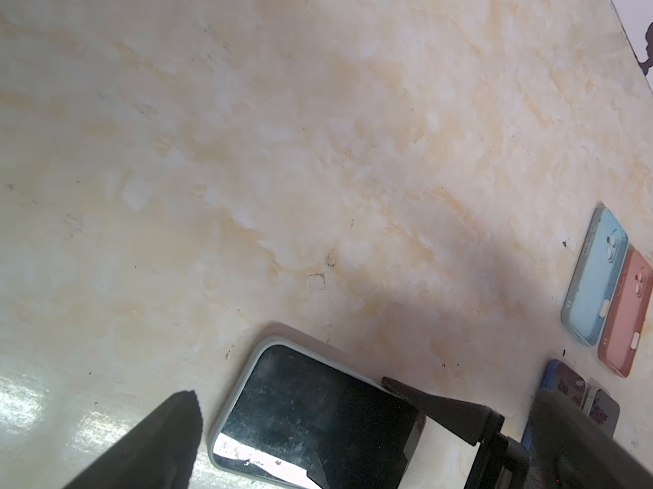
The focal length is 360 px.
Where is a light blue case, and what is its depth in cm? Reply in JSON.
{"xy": [606, 243], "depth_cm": 45.2}
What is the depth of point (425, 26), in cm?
29.5
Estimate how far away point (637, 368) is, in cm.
50.8
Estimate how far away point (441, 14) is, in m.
0.30
